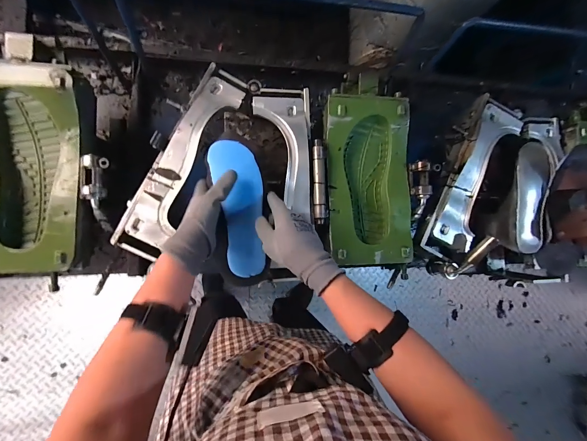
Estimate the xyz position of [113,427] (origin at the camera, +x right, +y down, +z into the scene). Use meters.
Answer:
(-0.169, 0.194, 0.266)

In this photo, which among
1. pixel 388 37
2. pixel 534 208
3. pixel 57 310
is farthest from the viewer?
pixel 57 310

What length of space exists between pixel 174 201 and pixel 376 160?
41.3 cm

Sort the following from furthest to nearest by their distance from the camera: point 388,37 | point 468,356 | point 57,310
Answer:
point 468,356 > point 57,310 > point 388,37

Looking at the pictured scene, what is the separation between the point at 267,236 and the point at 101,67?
0.571 metres

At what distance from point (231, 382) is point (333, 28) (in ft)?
4.714

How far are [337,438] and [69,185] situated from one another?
52.9 centimetres

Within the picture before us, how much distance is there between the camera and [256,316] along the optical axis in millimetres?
1322

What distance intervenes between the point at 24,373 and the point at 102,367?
1327mm

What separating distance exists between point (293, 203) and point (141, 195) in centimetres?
26.9

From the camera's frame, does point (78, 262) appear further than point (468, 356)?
No

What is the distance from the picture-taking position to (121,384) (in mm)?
288

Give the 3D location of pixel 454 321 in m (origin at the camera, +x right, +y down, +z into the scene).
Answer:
(0.874, 0.547, 1.538)

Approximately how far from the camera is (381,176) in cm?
60.5

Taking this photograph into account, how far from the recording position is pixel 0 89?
45.9 cm

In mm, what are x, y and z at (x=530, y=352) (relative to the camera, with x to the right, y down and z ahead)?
(1353, 750, 1618)

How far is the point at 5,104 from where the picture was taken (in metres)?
0.470

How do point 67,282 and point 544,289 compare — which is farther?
point 544,289

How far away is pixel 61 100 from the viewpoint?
464 millimetres

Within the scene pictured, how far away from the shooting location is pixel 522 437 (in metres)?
1.698

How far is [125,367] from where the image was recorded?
0.298 metres

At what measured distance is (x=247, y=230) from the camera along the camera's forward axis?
1.627 ft
